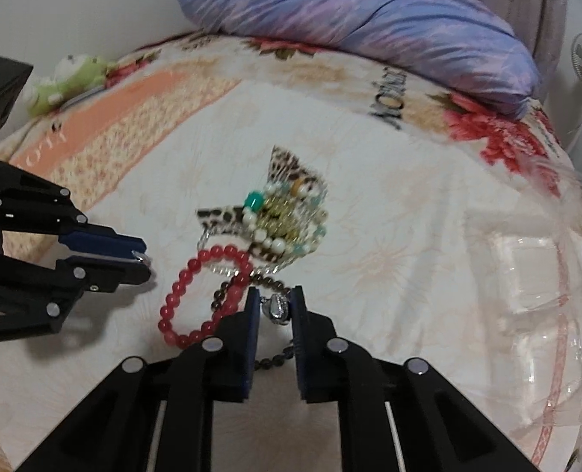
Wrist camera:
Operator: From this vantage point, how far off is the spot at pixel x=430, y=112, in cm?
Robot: Around 29.6 cm.
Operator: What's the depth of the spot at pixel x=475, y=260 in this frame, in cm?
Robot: Around 17.5 cm.
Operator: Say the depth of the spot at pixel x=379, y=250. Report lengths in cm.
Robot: Around 18.4 cm.
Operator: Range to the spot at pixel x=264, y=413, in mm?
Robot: Around 123 mm.
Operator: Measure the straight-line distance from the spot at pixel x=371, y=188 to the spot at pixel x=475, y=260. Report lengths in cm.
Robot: Around 11.0 cm.
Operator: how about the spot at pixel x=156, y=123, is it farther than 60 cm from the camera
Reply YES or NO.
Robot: NO.
